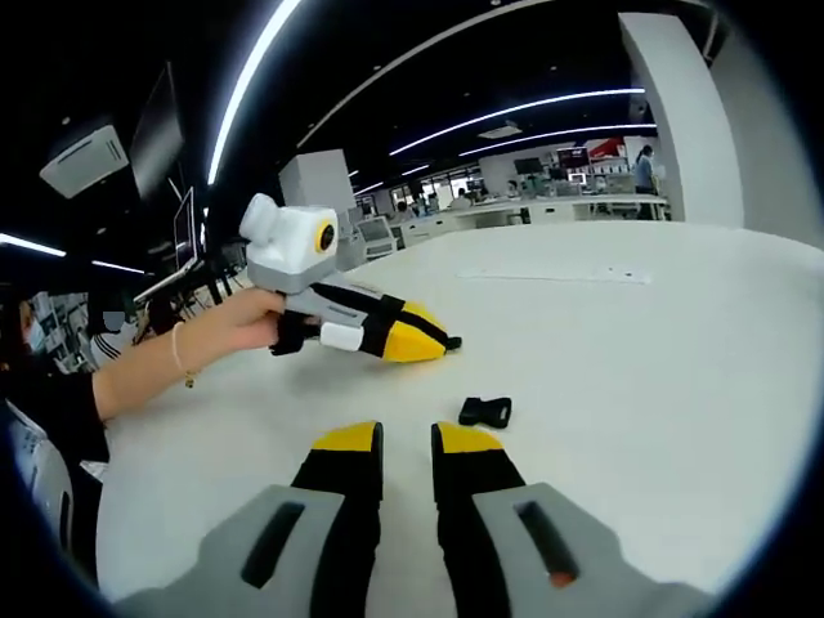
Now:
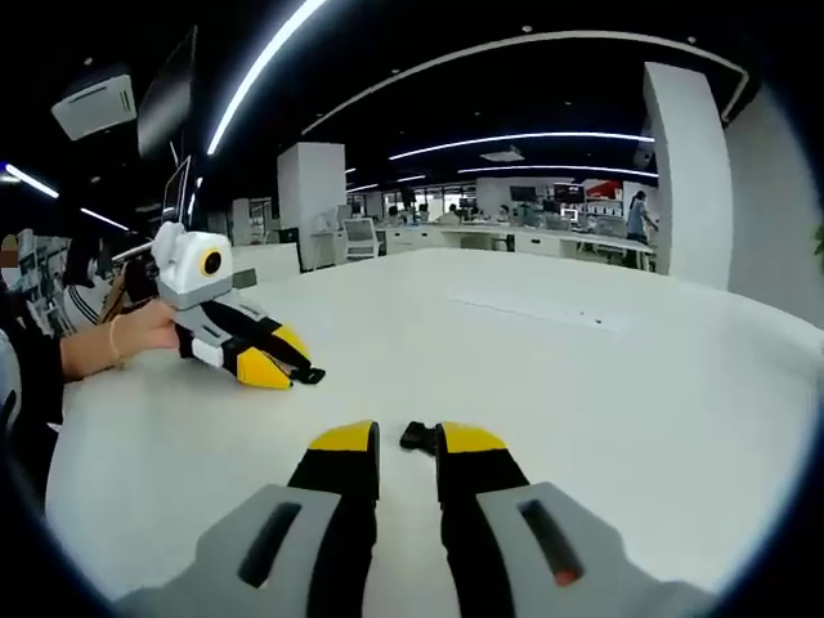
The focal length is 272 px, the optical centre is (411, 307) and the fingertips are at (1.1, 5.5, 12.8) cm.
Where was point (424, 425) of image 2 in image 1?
[480, 399]
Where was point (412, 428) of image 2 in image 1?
[469, 404]
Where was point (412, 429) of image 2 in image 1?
[469, 405]
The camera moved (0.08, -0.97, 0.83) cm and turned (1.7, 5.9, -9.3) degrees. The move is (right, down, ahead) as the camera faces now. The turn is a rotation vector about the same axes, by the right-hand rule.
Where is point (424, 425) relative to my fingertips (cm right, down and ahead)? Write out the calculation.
Same point in image 1: (480, 399)
Lens distortion: too large to triangulate
Estimated depth ~ 15.4 cm
Right of the camera ~ 0.8 cm
Down from the camera ~ 7.2 cm
Offset = (right, down, depth) - fingertips = (0.8, 7.2, 15.4) - (1.1, 5.5, 12.8) = (-0.3, 1.7, 2.6) cm
Between the fingers? no
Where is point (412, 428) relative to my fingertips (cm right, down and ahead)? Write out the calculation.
Same point in image 1: (469, 404)
Lens distortion: too large to triangulate
Estimated depth ~ 15.1 cm
Right of the camera ~ 0.1 cm
Down from the camera ~ 7.2 cm
Offset = (right, down, depth) - fingertips = (0.1, 7.2, 15.1) - (1.1, 5.5, 12.8) = (-1.0, 1.7, 2.3) cm
Between the fingers? no
